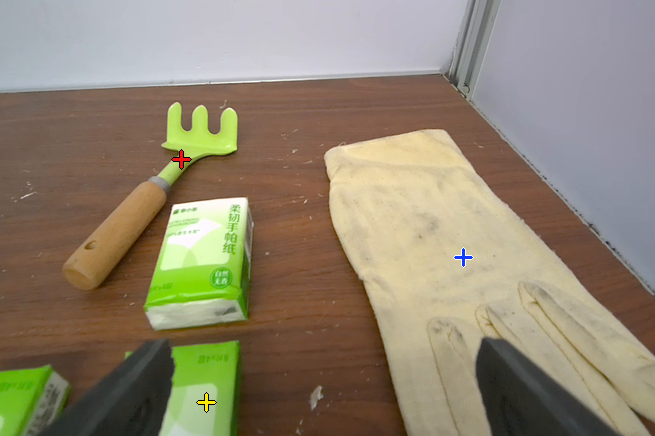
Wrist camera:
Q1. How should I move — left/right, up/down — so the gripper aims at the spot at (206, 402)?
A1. 47 millimeters left, then 59 millimeters down.

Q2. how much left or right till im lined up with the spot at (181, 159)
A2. 120 millimeters left.

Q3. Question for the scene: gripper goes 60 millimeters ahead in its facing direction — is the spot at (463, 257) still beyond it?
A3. Yes.

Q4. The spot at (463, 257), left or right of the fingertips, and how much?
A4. 98 millimeters right.

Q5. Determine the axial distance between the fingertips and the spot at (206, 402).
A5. 24 millimeters.

